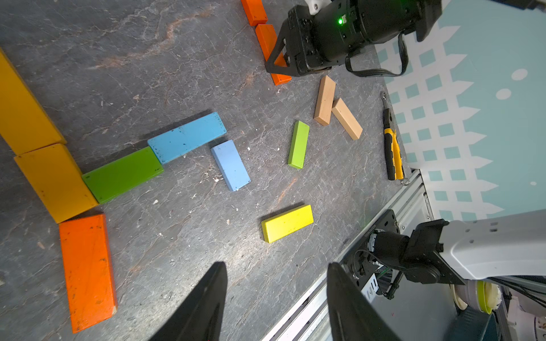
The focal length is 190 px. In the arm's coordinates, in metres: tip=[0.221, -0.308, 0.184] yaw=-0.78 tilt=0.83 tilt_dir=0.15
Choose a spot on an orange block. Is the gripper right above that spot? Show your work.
Orange block: at (84, 235)
Spot straight below the gripper: (200, 229)
Offset right in the picture ≈ -0.103 m
Offset up in the picture ≈ 0.006 m (measured parallel to the ground, though from here the point appears below the landing spot)
Picture right, in the arm's axes = (cos(yaw), sin(yaw)) = (cos(-0.78), sin(-0.78)) = (0.711, -0.703)
Picture up, in the arm's axes = (-sin(yaw), cos(yaw)) = (0.703, 0.711)
Move = offset right × picture right + offset up × picture up = -0.103 × (0.711, -0.703) + 0.006 × (0.703, 0.711) = (-0.069, 0.077) m
New position = tip + move = (0.221, -0.308) + (-0.069, 0.077) = (0.152, -0.231) m
Distance to move = √((-0.069)² + 0.077²) = 0.103 m
Lined up (within 0.02 m)? 0.103 ≥ 0.02, so no
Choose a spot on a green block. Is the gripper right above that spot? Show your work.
Green block: at (120, 175)
Spot straight below the gripper: (200, 229)
Offset right in the picture ≈ -0.082 m
Offset up in the picture ≈ 0.056 m
Picture right, in the arm's axes = (cos(yaw), sin(yaw)) = (cos(-0.78), sin(-0.78)) = (0.711, -0.703)
Picture up, in the arm's axes = (-sin(yaw), cos(yaw)) = (0.703, 0.711)
Move = offset right × picture right + offset up × picture up = -0.082 × (0.711, -0.703) + 0.056 × (0.703, 0.711) = (-0.019, 0.097) m
New position = tip + move = (0.221, -0.308) + (-0.019, 0.097) = (0.202, -0.211) m
Distance to move = √((-0.019)² + 0.097²) = 0.099 m
Lined up (within 0.02 m)? 0.099 ≥ 0.02, so no
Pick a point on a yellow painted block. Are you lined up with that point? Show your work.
Yellow painted block: at (283, 224)
Spot straight below the gripper: (200, 229)
Offset right in the picture ≈ 0.114 m
Offset up in the picture ≈ 0.000 m
Picture right, in the arm's axes = (cos(yaw), sin(yaw)) = (cos(-0.78), sin(-0.78)) = (0.711, -0.703)
Picture up, in the arm's axes = (-sin(yaw), cos(yaw)) = (0.703, 0.711)
Move = offset right × picture right + offset up × picture up = 0.114 × (0.711, -0.703) + 0.000 × (0.703, 0.711) = (0.081, -0.080) m
New position = tip + move = (0.221, -0.308) + (0.081, -0.080) = (0.302, -0.388) m
Distance to move = √(0.081² + (-0.080)²) = 0.114 m
Lined up (within 0.02 m)? 0.114 ≥ 0.02, so no
